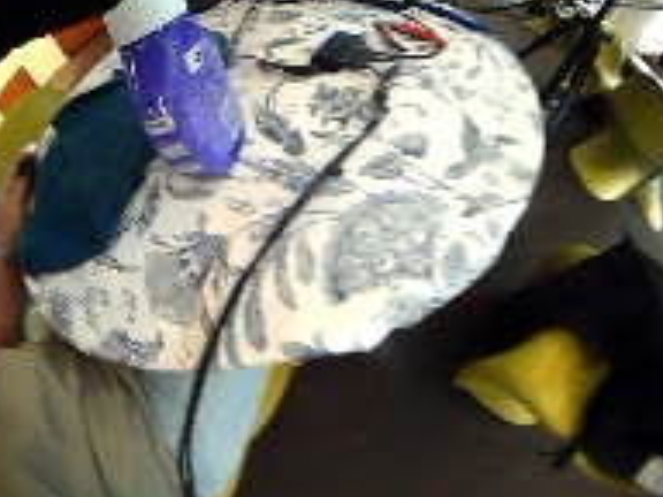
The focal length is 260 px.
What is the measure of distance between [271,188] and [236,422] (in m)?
0.35

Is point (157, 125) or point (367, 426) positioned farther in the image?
point (367, 426)

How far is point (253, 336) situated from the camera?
18.2 centimetres

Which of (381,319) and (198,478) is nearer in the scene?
(381,319)

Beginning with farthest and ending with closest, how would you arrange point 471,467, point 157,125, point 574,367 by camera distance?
1. point 471,467
2. point 574,367
3. point 157,125

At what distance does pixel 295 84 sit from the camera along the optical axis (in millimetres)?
283

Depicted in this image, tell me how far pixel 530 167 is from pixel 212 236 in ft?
1.04

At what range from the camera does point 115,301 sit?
0.647 feet

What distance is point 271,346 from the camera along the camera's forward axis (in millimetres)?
179

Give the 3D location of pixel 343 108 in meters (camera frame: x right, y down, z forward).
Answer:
(0.011, -0.148, 0.262)

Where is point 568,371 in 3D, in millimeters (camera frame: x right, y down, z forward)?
(501, 235, 375)

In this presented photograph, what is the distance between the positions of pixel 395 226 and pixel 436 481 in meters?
0.93

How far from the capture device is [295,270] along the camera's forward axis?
19.9 cm

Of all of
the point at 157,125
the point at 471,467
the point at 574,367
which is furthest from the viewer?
the point at 471,467

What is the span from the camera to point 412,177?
225 millimetres

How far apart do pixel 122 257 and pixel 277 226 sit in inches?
6.41

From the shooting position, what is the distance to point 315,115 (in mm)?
260

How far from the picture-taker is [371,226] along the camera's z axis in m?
0.21

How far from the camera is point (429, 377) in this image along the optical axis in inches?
30.05

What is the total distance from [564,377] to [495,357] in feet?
0.54

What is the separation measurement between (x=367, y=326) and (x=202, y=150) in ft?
0.61

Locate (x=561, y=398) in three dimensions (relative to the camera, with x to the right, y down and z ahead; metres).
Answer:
(0.470, 0.283, 0.348)

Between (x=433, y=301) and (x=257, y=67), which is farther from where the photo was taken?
(x=257, y=67)
